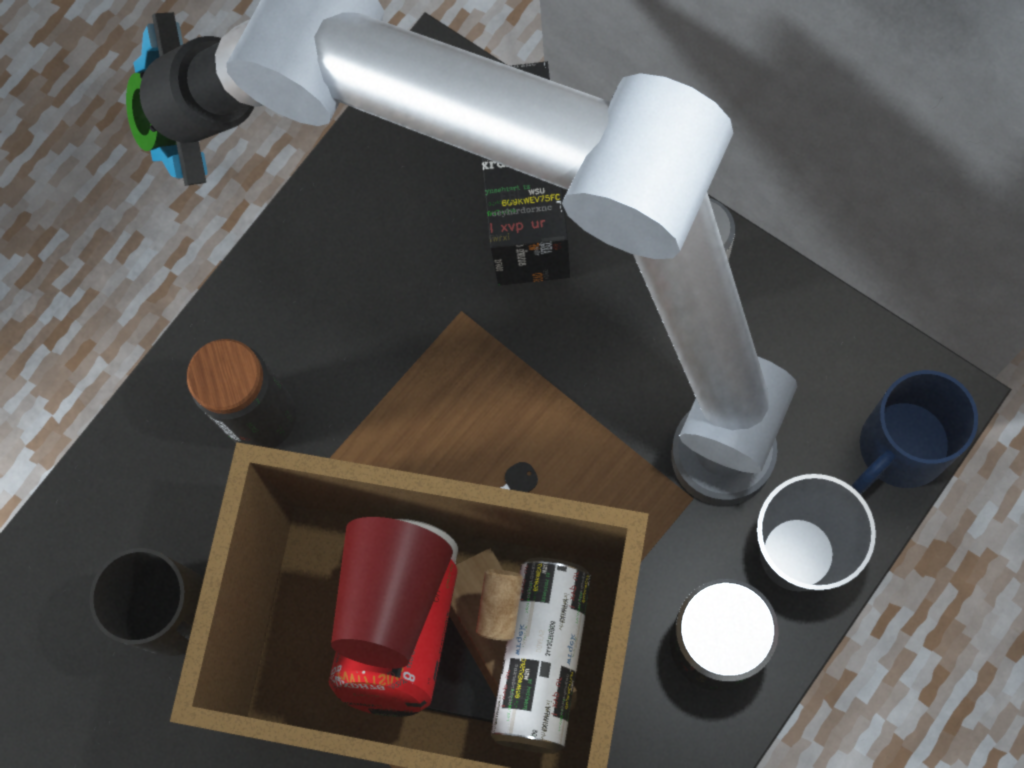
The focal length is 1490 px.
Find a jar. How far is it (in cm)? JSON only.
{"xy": [241, 393], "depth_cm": 112.3}
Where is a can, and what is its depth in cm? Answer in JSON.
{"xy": [542, 657], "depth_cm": 106.4}
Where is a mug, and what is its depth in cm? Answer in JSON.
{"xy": [919, 428], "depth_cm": 122.0}
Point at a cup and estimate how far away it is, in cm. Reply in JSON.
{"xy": [386, 589], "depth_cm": 101.7}
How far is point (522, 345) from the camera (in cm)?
126.3
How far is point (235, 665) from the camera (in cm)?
112.7
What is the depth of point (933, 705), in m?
1.906
